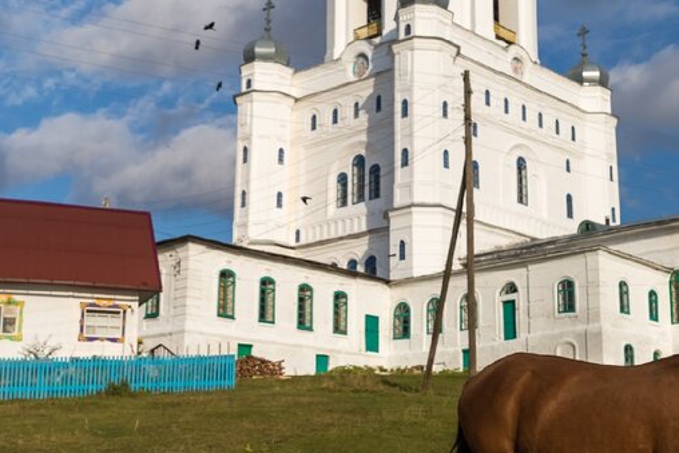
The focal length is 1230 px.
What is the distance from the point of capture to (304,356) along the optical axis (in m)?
51.2

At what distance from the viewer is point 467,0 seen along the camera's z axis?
202 ft

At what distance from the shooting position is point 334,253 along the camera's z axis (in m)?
60.0

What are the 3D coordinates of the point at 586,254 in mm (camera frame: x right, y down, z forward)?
(9436, 1092, 46529)

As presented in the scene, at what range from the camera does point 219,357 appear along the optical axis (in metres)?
36.0

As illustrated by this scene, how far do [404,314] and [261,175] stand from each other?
42.7 feet

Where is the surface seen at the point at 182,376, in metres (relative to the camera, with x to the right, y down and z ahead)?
(-4.34, 4.18, 35.65)

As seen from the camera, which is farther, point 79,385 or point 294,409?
point 79,385

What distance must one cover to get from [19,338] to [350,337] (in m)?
17.2

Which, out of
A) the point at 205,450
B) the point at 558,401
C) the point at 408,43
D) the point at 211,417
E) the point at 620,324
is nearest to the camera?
the point at 558,401

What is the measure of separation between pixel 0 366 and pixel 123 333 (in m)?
7.68

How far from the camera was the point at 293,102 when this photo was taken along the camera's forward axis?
6420cm

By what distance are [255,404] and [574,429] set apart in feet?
73.1

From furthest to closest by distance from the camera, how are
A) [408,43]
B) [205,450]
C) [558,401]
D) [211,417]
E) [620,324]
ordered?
[408,43], [620,324], [211,417], [205,450], [558,401]

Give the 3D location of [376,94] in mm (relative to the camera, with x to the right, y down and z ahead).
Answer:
(1804, -6442, 59895)

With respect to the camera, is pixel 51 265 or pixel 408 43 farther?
pixel 408 43

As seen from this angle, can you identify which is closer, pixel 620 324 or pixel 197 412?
pixel 197 412

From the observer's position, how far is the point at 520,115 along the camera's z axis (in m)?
61.2

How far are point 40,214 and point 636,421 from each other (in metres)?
36.0

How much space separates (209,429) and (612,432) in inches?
677

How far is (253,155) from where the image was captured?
63446 millimetres

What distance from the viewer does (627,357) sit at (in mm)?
46169

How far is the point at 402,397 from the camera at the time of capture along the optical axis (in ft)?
106
